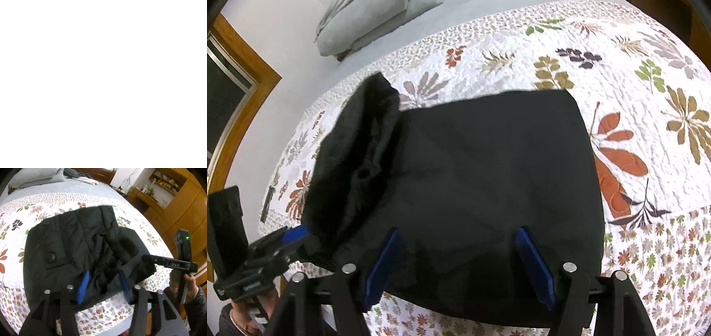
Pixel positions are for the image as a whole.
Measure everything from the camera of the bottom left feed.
Estimate the extra distance from the camera to the bed at 148,283 compared with the black pants at 82,248. Tell me briefly.
=> About 72 mm further away.
Depth check: is point 158,207 in front of point 63,223 from the camera's point of view? Reply YES or NO.
=> NO
Check: point 103,281 nearer than 400 mm to camera? Reply YES or NO.
=> YES
Work out how far point 153,214 is from the camera's viewpoint. Tell me briefly.
=> Around 1349 mm.
Give an estimate of the distance between the black pants at 82,248 and point 103,281. Tell me briefly.
=> Somewhere around 95 mm.
So how far away from us is point 145,214 in this picture? Tell me briefly.
=> 1532 mm or so.
For the log: distance between point 63,223 and the bed at 148,283? Tell me briefly.
=> Looks like 377 mm.
